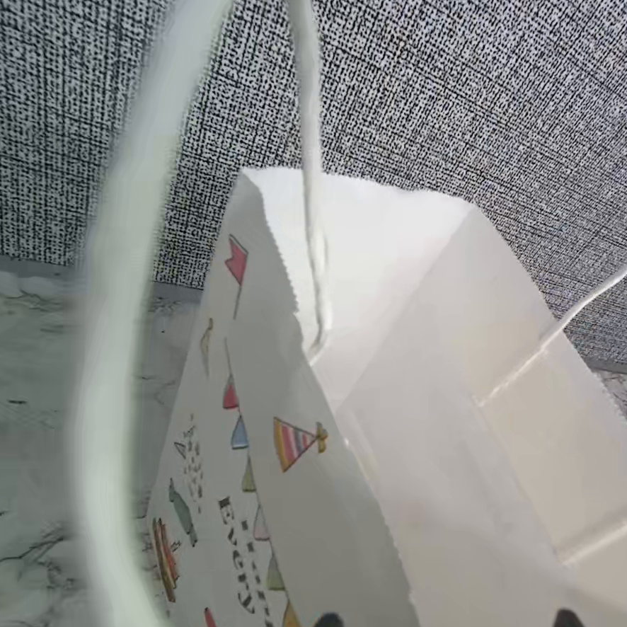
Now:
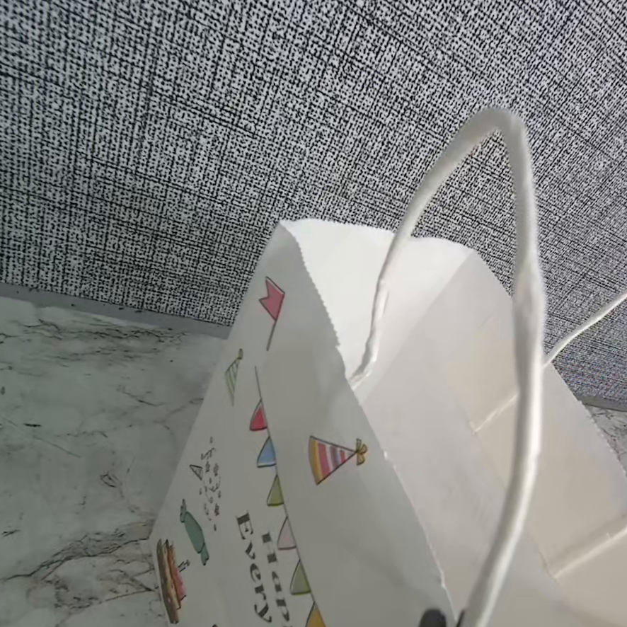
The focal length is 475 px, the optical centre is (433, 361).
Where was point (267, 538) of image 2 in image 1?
[245, 525]
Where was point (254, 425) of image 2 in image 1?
[226, 403]
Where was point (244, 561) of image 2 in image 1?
[227, 547]
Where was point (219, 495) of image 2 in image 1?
[201, 475]
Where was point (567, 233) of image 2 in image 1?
[579, 187]
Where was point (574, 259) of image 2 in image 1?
[586, 216]
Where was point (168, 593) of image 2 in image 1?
[165, 572]
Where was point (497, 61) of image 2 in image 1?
out of view
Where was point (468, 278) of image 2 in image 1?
[470, 237]
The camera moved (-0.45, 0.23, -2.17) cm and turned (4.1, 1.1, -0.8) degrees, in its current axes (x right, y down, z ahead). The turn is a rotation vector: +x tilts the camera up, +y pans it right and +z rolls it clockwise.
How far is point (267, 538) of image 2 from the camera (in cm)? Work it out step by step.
Same point in image 1: (245, 525)
Lens distortion: small, but non-square pixels can throw off triangulation
Depth ~ 18.6 cm
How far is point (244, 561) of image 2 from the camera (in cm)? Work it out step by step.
Same point in image 1: (227, 547)
Lens distortion: small, but non-square pixels can throw off triangulation
Depth ~ 20.3 cm
